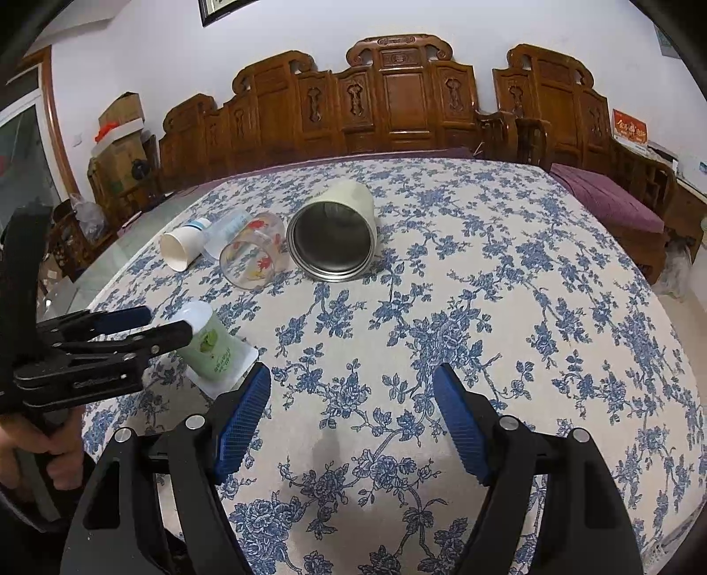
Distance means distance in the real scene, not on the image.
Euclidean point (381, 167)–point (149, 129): 214.3 centimetres
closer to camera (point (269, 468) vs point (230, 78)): Point (269, 468)
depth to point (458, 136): 106.0 centimetres
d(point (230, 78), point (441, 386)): 187.9 centimetres
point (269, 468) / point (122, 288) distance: 47.5 centimetres
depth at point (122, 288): 38.9 centimetres
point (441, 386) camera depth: 11.2 centimetres
